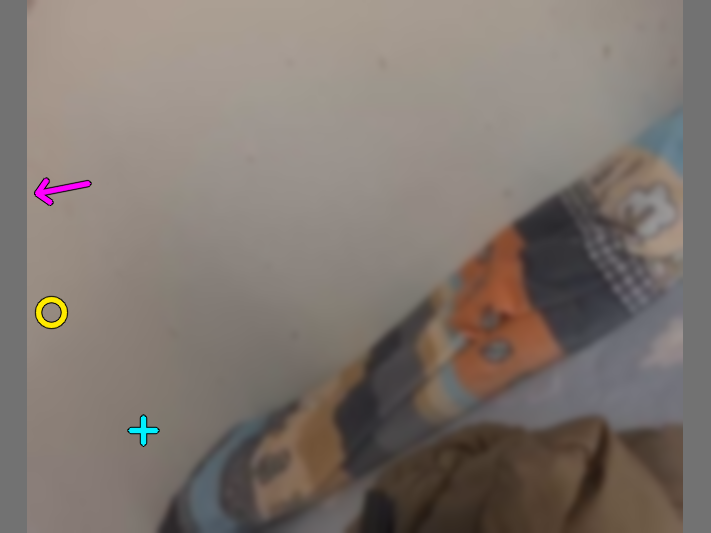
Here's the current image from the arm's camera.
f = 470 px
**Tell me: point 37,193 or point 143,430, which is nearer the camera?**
point 143,430

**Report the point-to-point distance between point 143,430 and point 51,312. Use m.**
0.49 m

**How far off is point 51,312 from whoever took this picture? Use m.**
1.25 m

